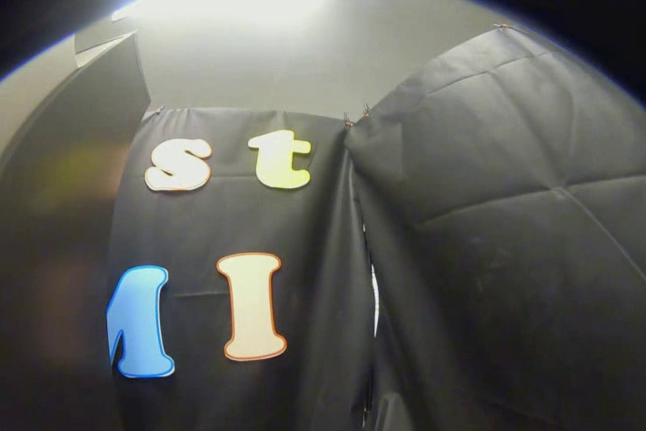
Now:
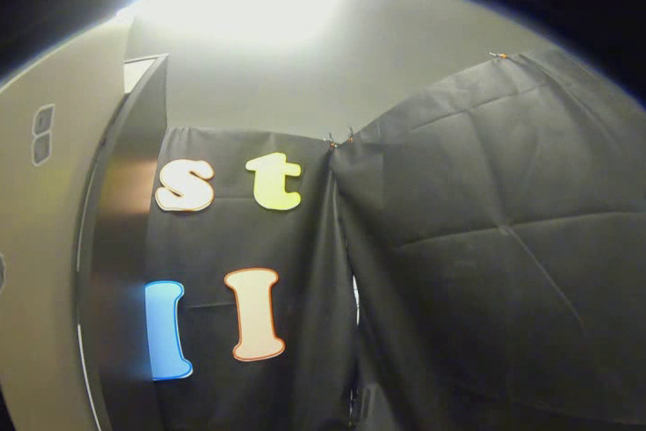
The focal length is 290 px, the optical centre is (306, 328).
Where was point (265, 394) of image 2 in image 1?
[262, 399]
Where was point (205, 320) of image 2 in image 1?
[193, 311]
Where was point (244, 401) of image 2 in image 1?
[237, 407]
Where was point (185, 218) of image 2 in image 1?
[177, 199]
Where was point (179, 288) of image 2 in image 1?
[163, 274]
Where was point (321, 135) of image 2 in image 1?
[335, 114]
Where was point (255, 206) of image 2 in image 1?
[257, 185]
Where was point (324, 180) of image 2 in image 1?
[339, 159]
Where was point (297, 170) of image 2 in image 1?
[307, 147]
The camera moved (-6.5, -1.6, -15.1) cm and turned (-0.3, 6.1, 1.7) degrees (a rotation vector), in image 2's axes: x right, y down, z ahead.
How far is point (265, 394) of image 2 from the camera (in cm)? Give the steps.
Match in image 1: (262, 399)
Lens distortion: too large to triangulate
Depth: about 91.7 cm
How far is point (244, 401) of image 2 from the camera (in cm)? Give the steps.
Match in image 1: (237, 407)
Lens distortion: too large to triangulate
Depth: about 87.9 cm
